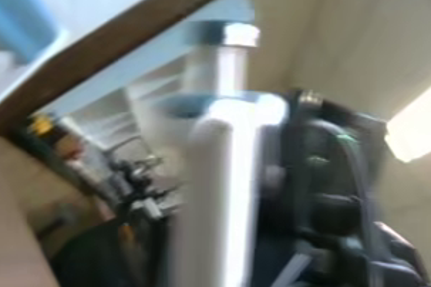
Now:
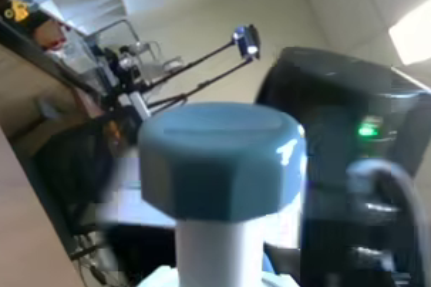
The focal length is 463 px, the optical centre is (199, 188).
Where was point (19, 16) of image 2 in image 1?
[43, 128]
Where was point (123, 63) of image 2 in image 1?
[136, 172]
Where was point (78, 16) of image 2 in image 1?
[96, 131]
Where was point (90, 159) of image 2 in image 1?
[104, 260]
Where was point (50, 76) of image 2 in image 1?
[70, 183]
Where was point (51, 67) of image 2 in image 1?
[71, 174]
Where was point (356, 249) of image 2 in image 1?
moved
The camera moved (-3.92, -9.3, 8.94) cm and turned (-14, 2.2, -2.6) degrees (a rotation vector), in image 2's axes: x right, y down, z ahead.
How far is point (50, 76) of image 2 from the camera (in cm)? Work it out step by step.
Same point in image 1: (70, 183)
Lens distortion: small
With the camera's turn undone = (70, 183) rotated by (14, -2.2, 2.6) degrees = (49, 60)
Disparity in y = 60 - 76 = -16 px
Pixels from centre = 60 - 188 = -128 px
Depth = (focal length * move down - pixels from centre * move ahead) / disparity = (463 * (-9.3) - (-128) * 8.94) / (-16) = (-4305.9 - (-1144.32)) / (-16) = -3161.58 / (-16) = 197.6 cm
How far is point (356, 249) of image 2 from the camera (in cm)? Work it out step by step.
Same point in image 1: it moved, so can't triangulate
Estimated depth ≈ 19.0 cm
